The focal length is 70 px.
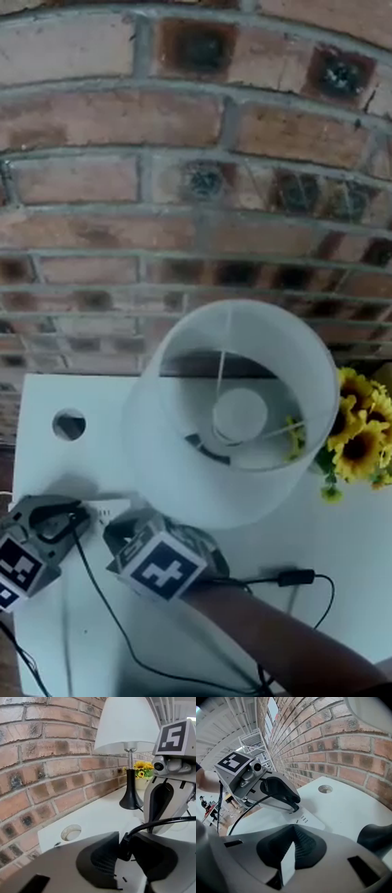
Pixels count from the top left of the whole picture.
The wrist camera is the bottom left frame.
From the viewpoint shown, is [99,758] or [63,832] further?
[99,758]

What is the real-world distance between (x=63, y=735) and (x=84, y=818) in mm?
279

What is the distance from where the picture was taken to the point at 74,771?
274mm

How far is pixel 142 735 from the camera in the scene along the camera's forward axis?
10.3cm

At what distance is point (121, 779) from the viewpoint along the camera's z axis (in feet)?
1.557

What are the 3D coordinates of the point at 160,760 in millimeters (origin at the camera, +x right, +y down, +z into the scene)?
(94, -57, 83)

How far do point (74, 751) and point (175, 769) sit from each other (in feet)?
0.969

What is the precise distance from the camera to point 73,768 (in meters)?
0.269

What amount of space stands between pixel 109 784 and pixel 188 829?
0.387 meters

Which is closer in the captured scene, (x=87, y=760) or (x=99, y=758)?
(x=87, y=760)

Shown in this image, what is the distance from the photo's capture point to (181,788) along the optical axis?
62 mm

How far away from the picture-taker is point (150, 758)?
0.901 metres

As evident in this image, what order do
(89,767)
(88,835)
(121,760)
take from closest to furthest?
(88,835)
(89,767)
(121,760)

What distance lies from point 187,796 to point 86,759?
0.323 meters

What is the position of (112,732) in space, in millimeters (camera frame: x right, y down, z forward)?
(21, -125, 125)

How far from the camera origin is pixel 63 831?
20.9 centimetres

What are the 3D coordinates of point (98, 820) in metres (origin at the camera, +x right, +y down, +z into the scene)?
(0.000, 0.077, 0.224)

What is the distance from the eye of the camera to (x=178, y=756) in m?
0.054

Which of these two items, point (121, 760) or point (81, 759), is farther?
point (121, 760)

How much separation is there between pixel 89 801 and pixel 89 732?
29.1cm

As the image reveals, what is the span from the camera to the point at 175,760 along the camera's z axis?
66mm

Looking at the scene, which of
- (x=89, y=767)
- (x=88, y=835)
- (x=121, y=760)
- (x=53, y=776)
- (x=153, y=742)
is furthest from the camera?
(x=121, y=760)

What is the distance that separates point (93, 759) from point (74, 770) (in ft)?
0.328
